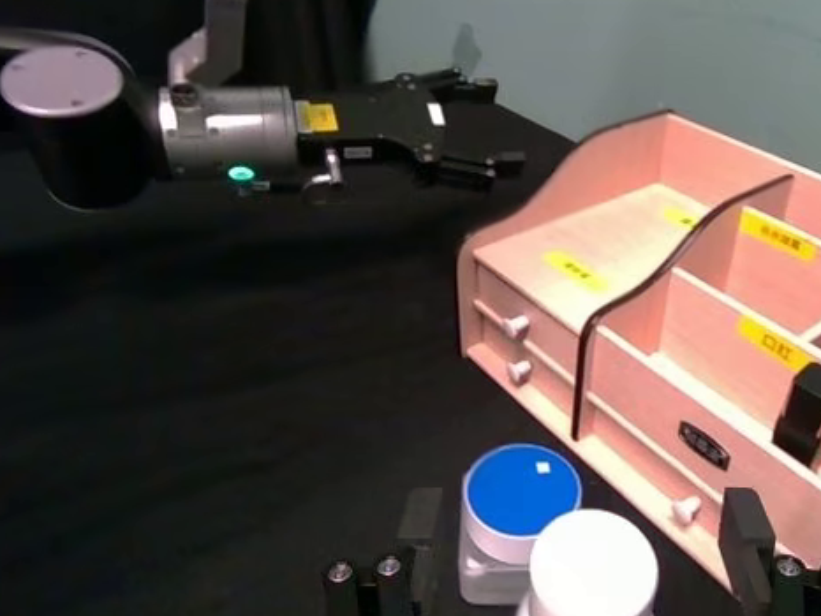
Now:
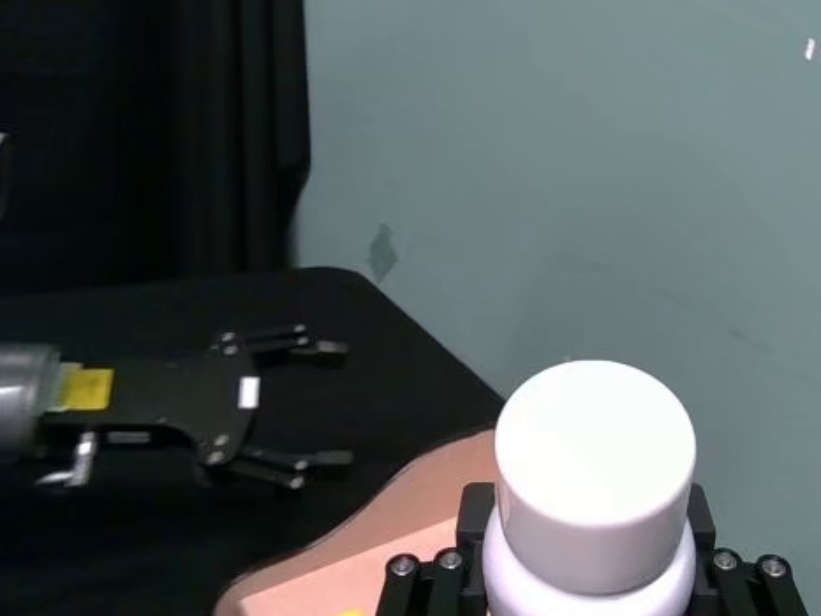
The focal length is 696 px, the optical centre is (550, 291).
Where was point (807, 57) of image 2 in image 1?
out of view
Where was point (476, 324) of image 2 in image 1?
[568, 96]
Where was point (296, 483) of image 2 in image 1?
[491, 173]
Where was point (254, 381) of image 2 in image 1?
[437, 106]
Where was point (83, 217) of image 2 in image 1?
hidden
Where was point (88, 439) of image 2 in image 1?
[332, 152]
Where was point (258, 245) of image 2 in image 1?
[341, 69]
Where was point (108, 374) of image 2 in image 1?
[330, 107]
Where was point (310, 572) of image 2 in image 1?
[516, 234]
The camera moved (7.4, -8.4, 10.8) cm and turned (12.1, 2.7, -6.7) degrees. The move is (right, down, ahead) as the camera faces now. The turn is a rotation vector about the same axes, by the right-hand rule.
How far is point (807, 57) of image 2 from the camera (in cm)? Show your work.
Match in image 1: out of view, so can't triangulate
Depth ≈ 40.4 cm
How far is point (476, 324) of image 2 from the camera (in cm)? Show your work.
Match in image 1: (568, 96)
Lens distortion: small
Corrected for the turn = (568, 96) rotated by (-12.1, -2.7, 6.7) degrees = (549, 249)
Parallax in y = 249 - 324 = -75 px
Pixels from centre = 249 - 291 = -42 px
Depth = (focal length * move down - pixels from centre * move ahead) / parallax = (696 * (-8.4) - (-42) * 10.8) / (-75) = (-5846.4 - (-453.6)) / (-75) = -5392.8 / (-75) = 71.9 cm
